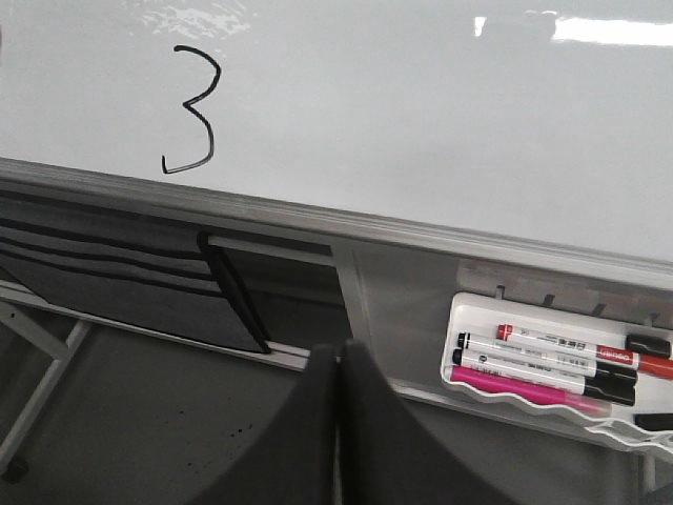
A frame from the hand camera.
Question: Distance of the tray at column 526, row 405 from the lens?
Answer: Approximately 16.6 in.

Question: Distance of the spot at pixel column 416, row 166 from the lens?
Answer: Approximately 13.1 in.

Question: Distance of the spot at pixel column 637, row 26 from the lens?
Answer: Approximately 10.5 in.

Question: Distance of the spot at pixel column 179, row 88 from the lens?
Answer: Approximately 14.4 in.

